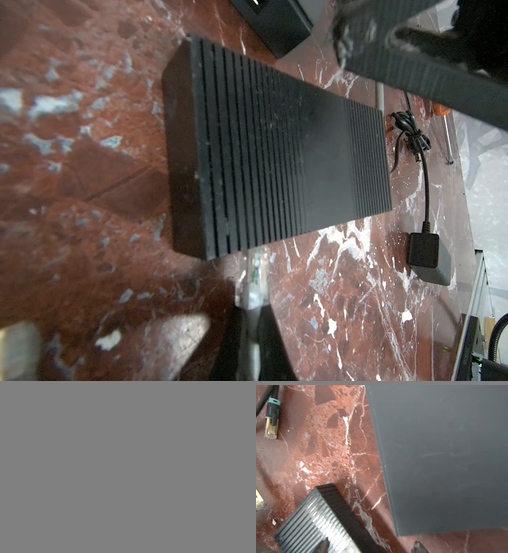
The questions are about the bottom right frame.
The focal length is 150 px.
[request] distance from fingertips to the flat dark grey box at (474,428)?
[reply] 9.5cm
